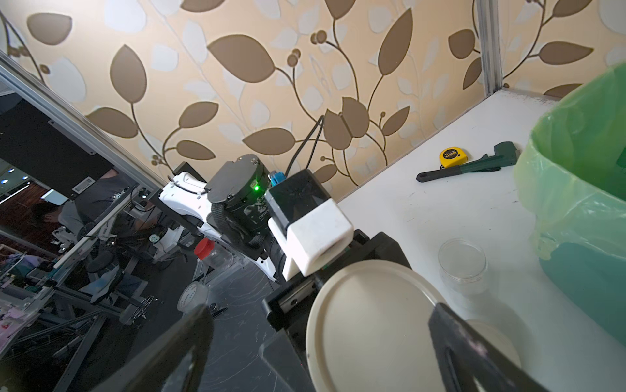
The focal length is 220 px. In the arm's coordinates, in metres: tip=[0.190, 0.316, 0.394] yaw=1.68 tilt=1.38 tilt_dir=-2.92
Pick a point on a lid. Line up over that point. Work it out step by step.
Lid: at (370, 350)
Spot straight below the gripper: (352, 343)
Gap right in the picture ≈ 0.008 m
Gap up in the picture ≈ -0.003 m
Picture right, in the arm's axes = (cos(yaw), sin(yaw)) = (cos(1.68), sin(1.68)) = (-0.109, 0.994)
Picture up, in the arm's axes = (-sin(yaw), cos(yaw)) = (-0.994, -0.109)
Move = gap right × picture right + gap up × picture up = 0.008 × (-0.109, 0.994) + (-0.003) × (-0.994, -0.109) = (0.002, 0.008) m
Target = tip + move = (0.190, 0.316) + (0.002, 0.008) = (0.192, 0.324) m
Distance to move = √(0.002² + 0.008²) = 0.008 m
Already lined up (within 0.02 m)? 0.008 < 0.02, so yes
